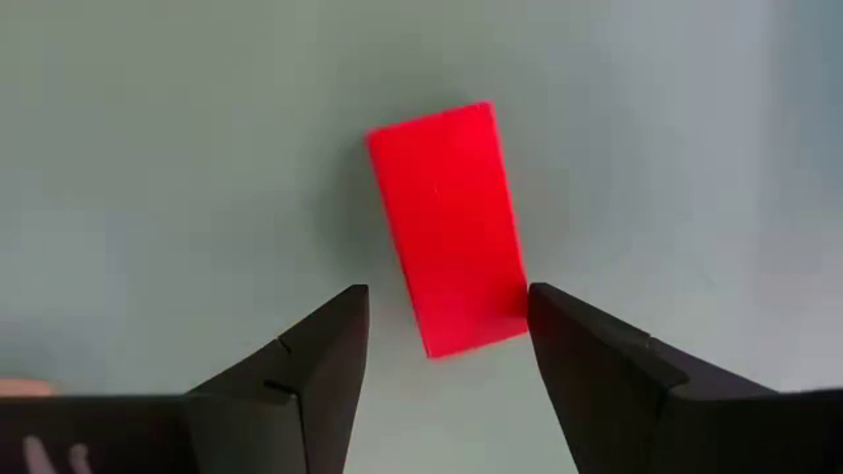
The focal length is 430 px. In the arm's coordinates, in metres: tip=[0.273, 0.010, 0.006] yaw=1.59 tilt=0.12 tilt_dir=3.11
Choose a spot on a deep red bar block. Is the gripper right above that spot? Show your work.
Deep red bar block: pixel (448, 224)
Going straight down, the gripper lands at: (461, 305)
Error right in the picture ~ -0.004 m
Error up in the picture ~ 0.022 m
Picture right, in the arm's axes = (cos(yaw), sin(yaw)) = (cos(1.59), sin(1.59)) = (-0.019, 1.000)
Picture up, in the arm's axes = (-sin(yaw), cos(yaw)) = (-1.000, -0.019)
Move = error right * picture right + error up * picture up = -0.004 * (-0.019, 1.000) + 0.022 * (-1.000, -0.019) = (-0.022, -0.004) m
Goal = tip + move = (0.273, 0.010) + (-0.022, -0.004) = (0.251, 0.006) m
Length of the move = sqrt((-0.022)**2 + (-0.004)**2) = 0.022 m
Lined up (within 0.02 m)? 0.022 >= 0.02, so no
